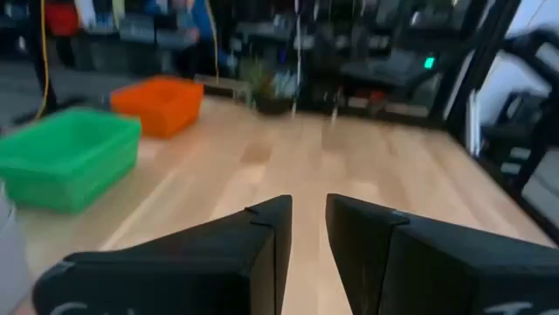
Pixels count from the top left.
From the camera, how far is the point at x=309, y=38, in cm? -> 53.6 centimetres.
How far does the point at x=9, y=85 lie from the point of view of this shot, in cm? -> 277.1 centimetres.
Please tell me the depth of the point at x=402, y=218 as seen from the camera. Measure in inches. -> 2.7 inches.
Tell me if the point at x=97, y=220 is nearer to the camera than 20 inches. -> Yes.
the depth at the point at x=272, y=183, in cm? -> 45.6 centimetres.
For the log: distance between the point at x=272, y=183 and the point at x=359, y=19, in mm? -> 341 millimetres.
